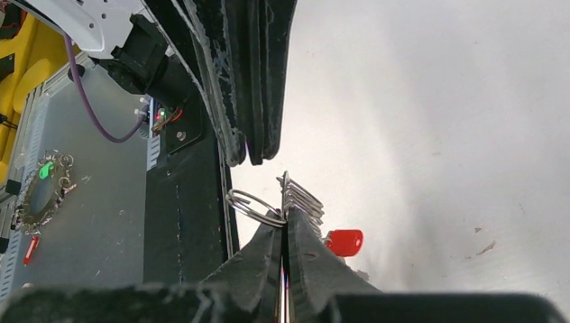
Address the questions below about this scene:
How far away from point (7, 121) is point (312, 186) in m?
2.402

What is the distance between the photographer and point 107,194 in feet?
2.010

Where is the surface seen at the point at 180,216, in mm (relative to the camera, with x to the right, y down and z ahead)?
(-134, 72, 501)

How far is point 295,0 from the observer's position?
10.2cm

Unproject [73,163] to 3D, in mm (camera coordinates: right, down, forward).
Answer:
(-385, 4, 710)

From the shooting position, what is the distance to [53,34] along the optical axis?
258.2cm

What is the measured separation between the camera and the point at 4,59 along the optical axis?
2461 mm

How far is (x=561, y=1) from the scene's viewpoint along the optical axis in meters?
0.349

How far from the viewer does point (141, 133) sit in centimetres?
62.8

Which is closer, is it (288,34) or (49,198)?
(288,34)

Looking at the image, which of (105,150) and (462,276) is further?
(105,150)

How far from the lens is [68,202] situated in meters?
0.667

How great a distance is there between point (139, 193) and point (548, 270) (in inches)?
19.68

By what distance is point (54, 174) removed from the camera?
0.719 m

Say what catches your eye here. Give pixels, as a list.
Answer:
- red tag (344, 242)
- small wire split ring (252, 207)

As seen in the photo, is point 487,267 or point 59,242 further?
point 59,242

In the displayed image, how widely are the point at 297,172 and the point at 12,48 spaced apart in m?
2.962

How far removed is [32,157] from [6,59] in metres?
2.163
